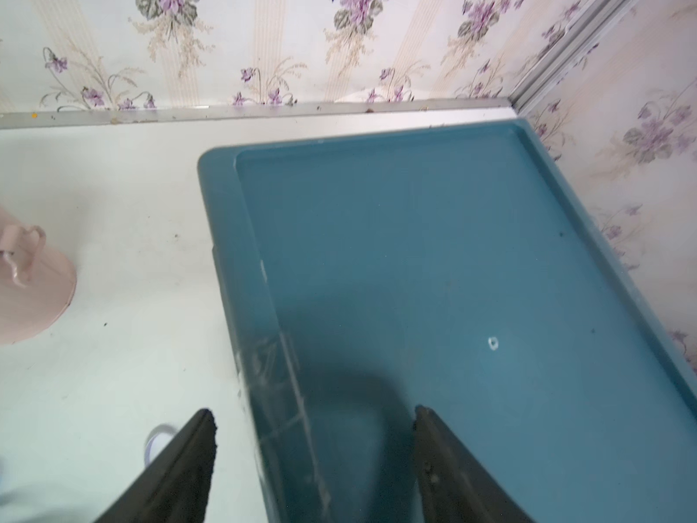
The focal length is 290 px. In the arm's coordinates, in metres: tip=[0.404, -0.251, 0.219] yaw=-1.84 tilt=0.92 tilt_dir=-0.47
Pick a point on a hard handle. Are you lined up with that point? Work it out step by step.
Hard handle: at (15, 231)
Spot straight below the gripper: (319, 424)
Error right in the image ≈ -0.190 m
Error up in the image ≈ 0.109 m
Image right, in the arm's axes = (cos(yaw), sin(yaw)) = (cos(-1.84), sin(-1.84)) = (-0.266, -0.964)
Image up, in the arm's axes = (-sin(yaw), cos(yaw)) = (0.964, -0.266)
Move = error right × image right + error up × image up = -0.190 × (-0.266, -0.964) + 0.109 × (0.964, -0.266) = (0.156, 0.154) m
Target = tip + move = (0.404, -0.251) + (0.156, 0.154) = (0.560, -0.097) m
Length of the move = √(0.156² + 0.154²) = 0.219 m
Lined up (within 0.02 m)? 0.219 ≥ 0.02, so no
